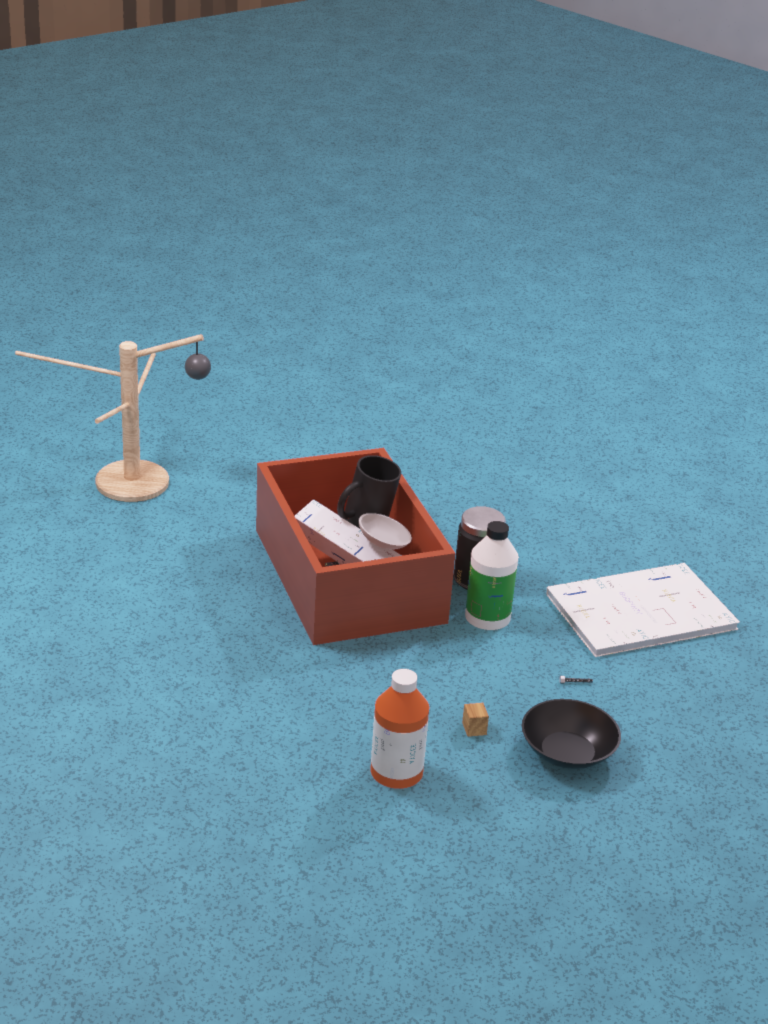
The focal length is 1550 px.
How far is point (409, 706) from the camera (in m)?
1.85
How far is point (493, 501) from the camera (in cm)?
248.7
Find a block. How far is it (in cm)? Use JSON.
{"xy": [475, 719], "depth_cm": 197.6}
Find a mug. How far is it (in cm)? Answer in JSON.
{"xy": [370, 489], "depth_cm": 221.5}
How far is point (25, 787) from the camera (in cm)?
186.2
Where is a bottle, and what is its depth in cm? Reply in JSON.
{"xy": [492, 579], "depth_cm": 214.4}
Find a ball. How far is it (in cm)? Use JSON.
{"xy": [197, 366], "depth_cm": 232.0}
